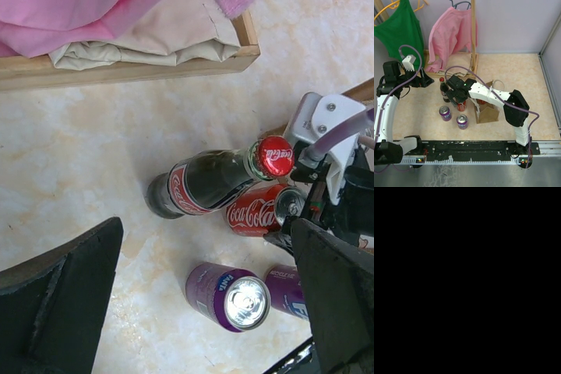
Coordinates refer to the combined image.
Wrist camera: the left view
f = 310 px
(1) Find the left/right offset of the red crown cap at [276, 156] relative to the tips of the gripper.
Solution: Just about 4.2 cm to the right.
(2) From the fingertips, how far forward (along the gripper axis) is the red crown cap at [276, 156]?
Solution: Roughly 5.5 cm ahead of the tips.
